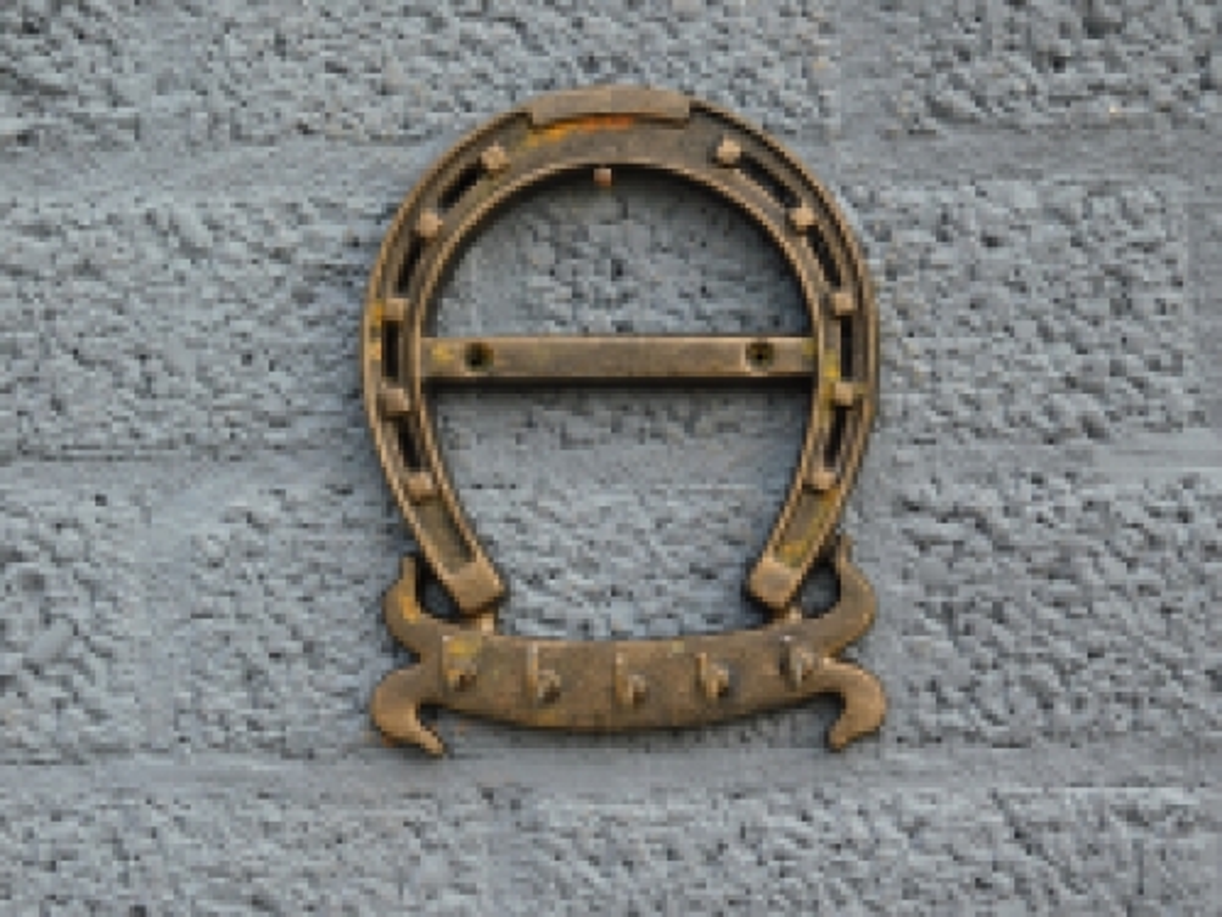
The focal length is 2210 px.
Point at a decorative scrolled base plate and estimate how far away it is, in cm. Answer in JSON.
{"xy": [626, 671], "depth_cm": 59.2}
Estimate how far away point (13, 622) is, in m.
0.612
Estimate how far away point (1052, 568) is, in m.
0.601
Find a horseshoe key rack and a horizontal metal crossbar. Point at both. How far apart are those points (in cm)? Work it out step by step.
Horseshoe key rack: at (558, 360), depth ≈ 60.3 cm
Horizontal metal crossbar: at (617, 360), depth ≈ 60.2 cm
Gap in the image plane ≈ 1.6 cm
Depth gap = 60.3 - 60.2 = 0.1 cm
Straight-line distance = sqrt(gap in the image plane^2 + depth gap^2) = sqrt(1.6^2 + 0.1^2) = 1.6 cm
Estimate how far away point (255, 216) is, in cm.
61.8
